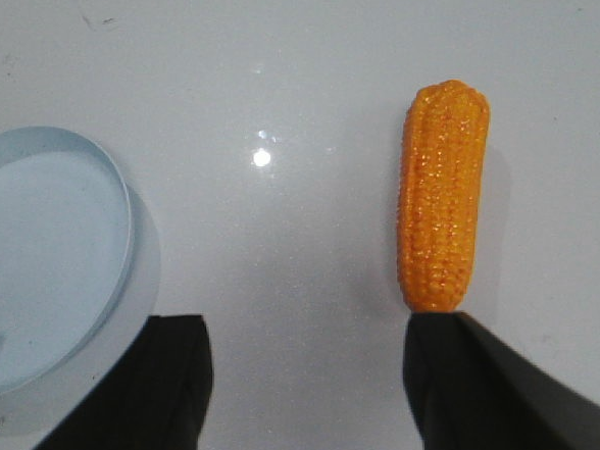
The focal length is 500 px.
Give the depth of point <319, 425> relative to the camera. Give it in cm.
26.9 cm, roughly.
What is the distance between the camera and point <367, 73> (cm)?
Point <367, 73> sits about 34.5 cm away.
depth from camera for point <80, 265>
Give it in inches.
I'd say 13.0 in.
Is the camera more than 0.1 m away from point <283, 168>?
Yes
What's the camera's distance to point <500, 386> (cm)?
Depth: 8.5 cm.
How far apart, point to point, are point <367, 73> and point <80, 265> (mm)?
I get 231 mm.
